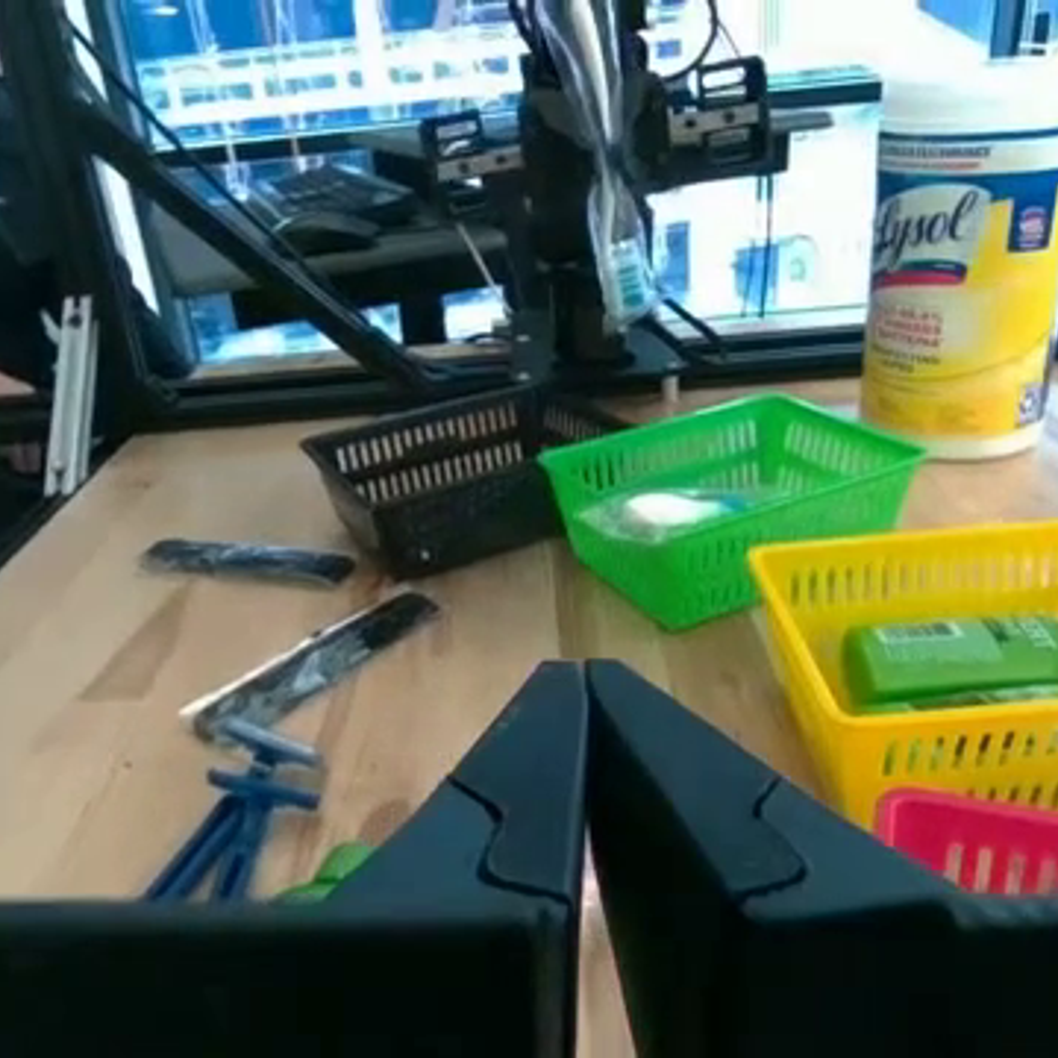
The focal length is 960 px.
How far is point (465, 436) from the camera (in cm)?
57.6
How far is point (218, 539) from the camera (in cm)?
55.4
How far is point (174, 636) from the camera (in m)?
0.461
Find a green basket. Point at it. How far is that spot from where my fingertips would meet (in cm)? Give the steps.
Where the fingertips would meet: at (597, 694), depth ≈ 10.9 cm
Green basket: at (762, 442), depth ≈ 53.4 cm
Ahead = object depth - fingertip depth = 53.4 - 10.9 = 42.5 cm
Right of the fingertips ≈ 13.4 cm
Down from the fingertips ≈ -6.8 cm
Total distance = √(ahead² + right² + down²) = √(42.5² + 13.4² + (-6.8)²) = 45.1 cm
